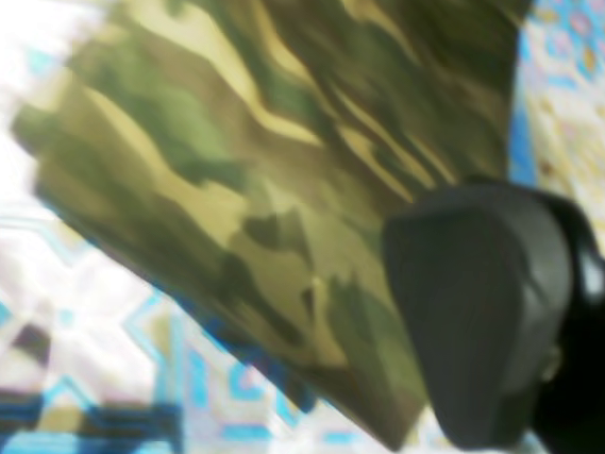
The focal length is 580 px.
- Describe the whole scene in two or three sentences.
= A piece of camouflage fabric in green, brown and tan lies on a pale surface with blue and other coloured patterns. A black gripper finger reaches in from the right, overlapping the fabric in the view. The picture is rather blurry.
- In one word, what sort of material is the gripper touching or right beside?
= Fabric
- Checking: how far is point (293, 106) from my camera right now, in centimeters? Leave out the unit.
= 26.9
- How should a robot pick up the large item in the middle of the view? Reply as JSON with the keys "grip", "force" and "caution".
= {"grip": "pinch an edge or fold", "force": "gentle but firm", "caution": "avoid catching the patterned surface underneath"}
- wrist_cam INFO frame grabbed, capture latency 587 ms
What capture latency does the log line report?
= 587 ms
